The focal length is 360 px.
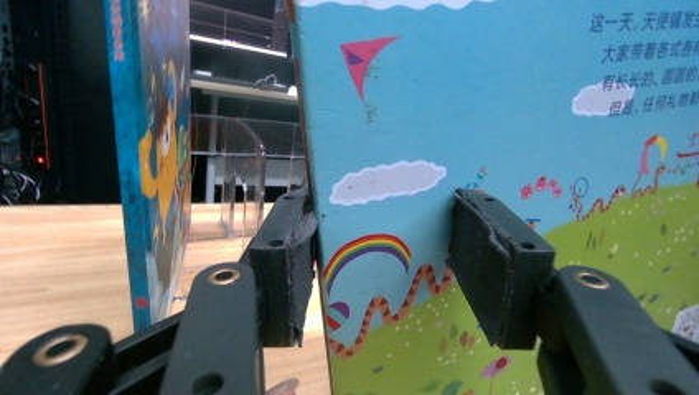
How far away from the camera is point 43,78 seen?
1.465 metres

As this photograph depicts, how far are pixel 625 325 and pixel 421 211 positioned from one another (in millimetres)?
48

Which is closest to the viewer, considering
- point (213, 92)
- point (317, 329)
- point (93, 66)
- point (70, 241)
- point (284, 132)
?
point (317, 329)

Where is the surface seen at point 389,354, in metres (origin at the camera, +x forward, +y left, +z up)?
(0.101, -0.011, -0.044)

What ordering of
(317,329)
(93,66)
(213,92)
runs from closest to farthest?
(317,329), (213,92), (93,66)

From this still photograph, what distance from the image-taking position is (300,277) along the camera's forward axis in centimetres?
7.9

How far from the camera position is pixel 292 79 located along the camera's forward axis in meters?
1.939

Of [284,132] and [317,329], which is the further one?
[284,132]

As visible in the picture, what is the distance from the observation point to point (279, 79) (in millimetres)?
1913

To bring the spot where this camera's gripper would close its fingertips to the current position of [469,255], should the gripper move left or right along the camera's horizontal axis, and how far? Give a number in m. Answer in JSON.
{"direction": "right", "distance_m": 0.019}

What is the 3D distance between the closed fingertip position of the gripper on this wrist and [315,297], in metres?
0.211

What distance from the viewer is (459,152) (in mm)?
91

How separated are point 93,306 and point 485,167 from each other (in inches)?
11.08

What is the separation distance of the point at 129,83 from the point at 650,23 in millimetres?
189

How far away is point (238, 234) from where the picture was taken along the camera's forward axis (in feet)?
1.303

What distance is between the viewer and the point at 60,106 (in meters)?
1.533

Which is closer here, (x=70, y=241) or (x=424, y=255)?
(x=424, y=255)

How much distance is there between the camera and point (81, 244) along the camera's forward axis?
326 millimetres

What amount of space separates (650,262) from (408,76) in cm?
16.3

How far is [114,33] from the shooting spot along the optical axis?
0.144 metres

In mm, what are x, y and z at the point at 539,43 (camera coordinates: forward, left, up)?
(91, -48, 40)

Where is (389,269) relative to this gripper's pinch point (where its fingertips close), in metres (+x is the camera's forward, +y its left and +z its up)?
(-0.019, -0.001, -0.011)

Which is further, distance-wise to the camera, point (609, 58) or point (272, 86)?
point (272, 86)

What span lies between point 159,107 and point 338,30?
168 millimetres

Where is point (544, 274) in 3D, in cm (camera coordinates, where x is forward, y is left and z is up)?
(6.8, -3.7, -1.4)

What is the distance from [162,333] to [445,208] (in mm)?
70

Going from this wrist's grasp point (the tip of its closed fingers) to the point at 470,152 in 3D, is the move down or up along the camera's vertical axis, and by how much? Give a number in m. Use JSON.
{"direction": "up", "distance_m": 0.019}
